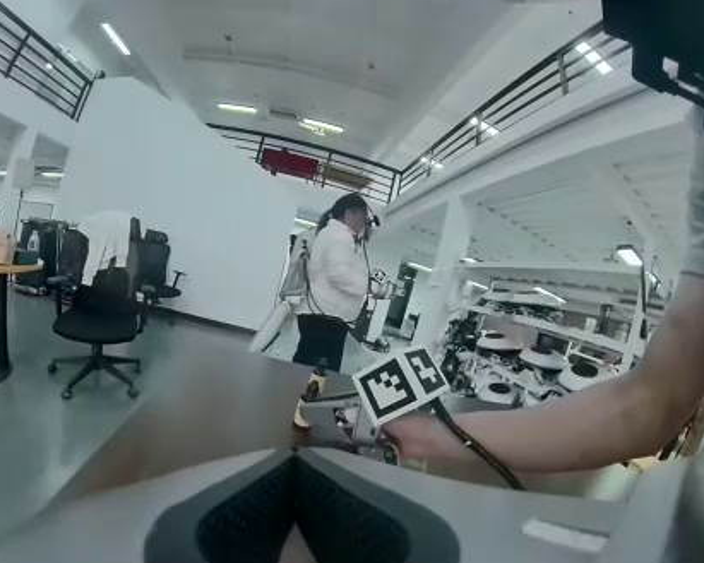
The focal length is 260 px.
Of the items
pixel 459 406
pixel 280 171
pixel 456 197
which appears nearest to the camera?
pixel 459 406

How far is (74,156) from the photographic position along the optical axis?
7.777 feet

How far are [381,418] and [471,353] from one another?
2.293 m

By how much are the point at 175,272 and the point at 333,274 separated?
2709 millimetres

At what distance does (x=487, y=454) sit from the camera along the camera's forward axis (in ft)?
0.777

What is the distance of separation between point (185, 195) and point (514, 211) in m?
4.414

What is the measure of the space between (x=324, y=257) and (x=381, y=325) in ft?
17.660

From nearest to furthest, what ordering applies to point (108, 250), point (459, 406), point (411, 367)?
point (411, 367) < point (459, 406) < point (108, 250)

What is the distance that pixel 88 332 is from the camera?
932 mm

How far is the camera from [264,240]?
340.9cm

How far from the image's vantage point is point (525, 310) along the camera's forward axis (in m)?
1.937

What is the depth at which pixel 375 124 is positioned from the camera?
705.3 centimetres

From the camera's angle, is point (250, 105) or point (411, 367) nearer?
point (411, 367)

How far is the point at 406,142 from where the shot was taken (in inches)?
260.17

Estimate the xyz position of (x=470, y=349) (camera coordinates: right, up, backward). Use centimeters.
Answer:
(109.7, -59.3, -229.9)

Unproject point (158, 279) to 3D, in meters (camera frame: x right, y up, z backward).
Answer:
(-2.510, 0.099, -2.808)

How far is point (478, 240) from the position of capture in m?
4.828

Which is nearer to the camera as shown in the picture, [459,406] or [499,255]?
[459,406]

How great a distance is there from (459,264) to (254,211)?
2624 millimetres

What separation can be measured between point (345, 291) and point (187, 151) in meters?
3.308

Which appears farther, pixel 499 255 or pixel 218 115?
pixel 218 115

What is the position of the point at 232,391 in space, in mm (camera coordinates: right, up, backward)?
(-203, -189, -385)

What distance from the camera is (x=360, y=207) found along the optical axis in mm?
1475
